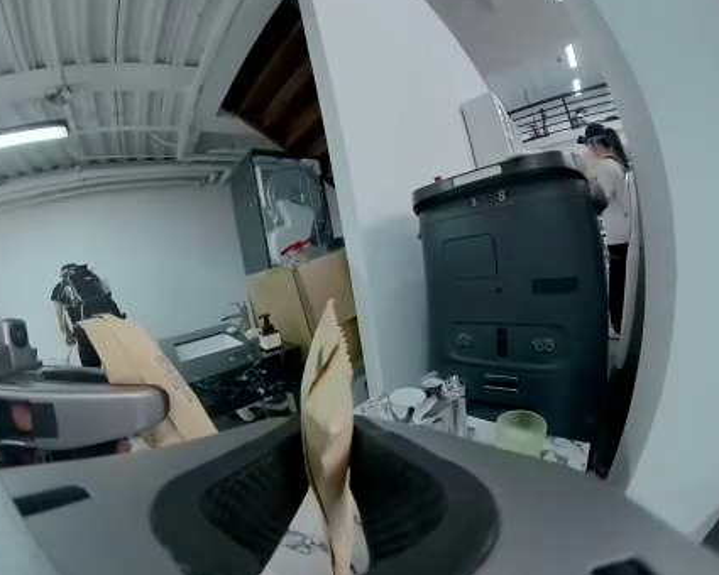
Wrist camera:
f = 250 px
the spot at pixel column 564, row 215 distance to camera (inches): 21.5
the spot at pixel column 131, row 269 depth value (inches): 92.7
the spot at pixel column 442, row 339 depth value (inches): 32.9
the spot at pixel column 506, row 268 camera range (inches): 25.8
